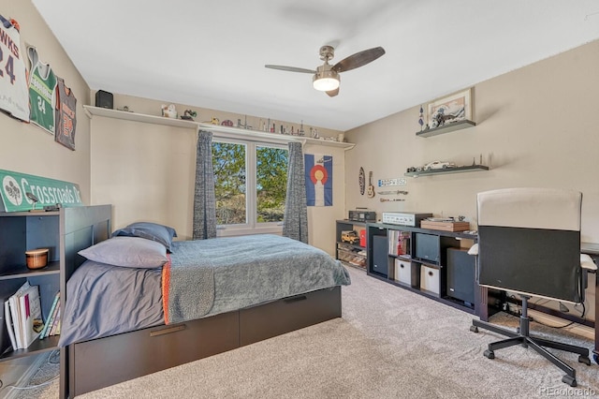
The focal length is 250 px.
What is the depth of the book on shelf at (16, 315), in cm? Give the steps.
Opposite edges: (24, 283), (17, 350)
Actual size: about 36.9 cm
Size in the image = sqrt((24 - 17)^2 + (350 - 283)^2) = 67 px
Depth = focal length * actual size / size in the image = 250 * 36.9 / 67 = 137.7 cm
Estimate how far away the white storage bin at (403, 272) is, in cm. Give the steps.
Opposite edges: (403, 260), (402, 283)
Actual size: about 32.3 cm
Size in the image = sqrt((403 - 402)^2 + (283 - 260)^2) = 23 px
Depth = focal length * actual size / size in the image = 250 * 32.3 / 23 = 351.1 cm
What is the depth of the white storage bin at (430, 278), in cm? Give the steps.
Opposite edges: (430, 266), (430, 293)
Actual size: about 32.3 cm
Size in the image = 293 - 266 = 27 px
Depth = focal length * actual size / size in the image = 250 * 32.3 / 27 = 299.1 cm
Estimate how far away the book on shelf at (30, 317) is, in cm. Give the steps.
Opposite edges: (28, 287), (33, 342)
Actual size: about 31.9 cm
Size in the image = sqrt((33 - 28)^2 + (342 - 287)^2) = 55 px
Depth = focal length * actual size / size in the image = 250 * 31.9 / 55 = 145.0 cm
